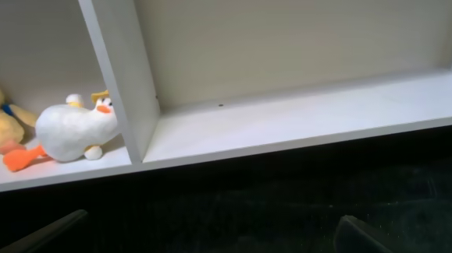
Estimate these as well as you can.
Question: Need the left-right offset of the white shelf divider at pixel (122, 74) wrt the fingertips.
Answer: Left 4.4 inches.

Question: How far does the arm still need to advance before the fingertips are even with the white shelf divider at pixel (122, 74)?
Answer: 8.8 inches.

